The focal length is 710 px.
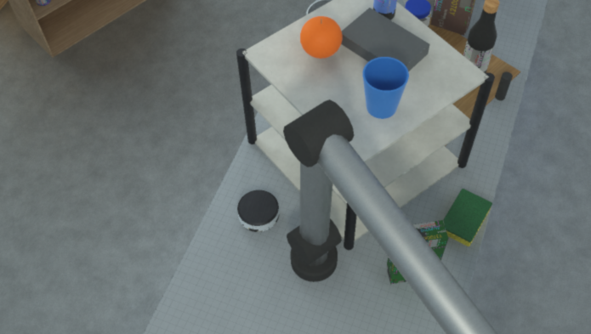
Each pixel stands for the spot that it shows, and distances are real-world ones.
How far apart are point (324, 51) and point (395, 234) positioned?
450mm

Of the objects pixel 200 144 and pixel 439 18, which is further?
pixel 200 144

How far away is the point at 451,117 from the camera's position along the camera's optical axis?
142.8 cm

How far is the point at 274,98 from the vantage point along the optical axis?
4.808 ft

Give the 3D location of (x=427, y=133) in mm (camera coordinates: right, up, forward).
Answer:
(260, 65, 1407)

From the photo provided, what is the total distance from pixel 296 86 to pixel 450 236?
1.467ft

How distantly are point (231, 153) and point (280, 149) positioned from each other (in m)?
0.920

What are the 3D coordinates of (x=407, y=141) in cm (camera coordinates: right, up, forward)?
(22.0, 5.0, 139.8)

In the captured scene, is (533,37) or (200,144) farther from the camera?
(200,144)

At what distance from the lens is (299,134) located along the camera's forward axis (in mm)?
1005

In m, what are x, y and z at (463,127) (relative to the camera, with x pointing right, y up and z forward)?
(0.333, 0.077, 1.414)

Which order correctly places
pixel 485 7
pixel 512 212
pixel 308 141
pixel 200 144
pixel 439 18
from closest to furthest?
pixel 308 141 → pixel 485 7 → pixel 439 18 → pixel 512 212 → pixel 200 144

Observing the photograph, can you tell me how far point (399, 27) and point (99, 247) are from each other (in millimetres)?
1351

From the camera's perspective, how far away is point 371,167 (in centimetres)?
136.7

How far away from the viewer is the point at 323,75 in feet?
4.308

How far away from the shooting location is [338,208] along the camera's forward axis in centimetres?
148.0

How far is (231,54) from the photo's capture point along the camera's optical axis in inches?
106.98

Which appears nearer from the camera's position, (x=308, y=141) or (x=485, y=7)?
(x=308, y=141)

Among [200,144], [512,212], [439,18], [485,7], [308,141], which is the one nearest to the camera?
[308,141]

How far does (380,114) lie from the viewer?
124.2 centimetres

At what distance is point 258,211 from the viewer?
145.0cm

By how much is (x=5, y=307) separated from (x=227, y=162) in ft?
2.737

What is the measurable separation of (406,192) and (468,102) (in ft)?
0.961
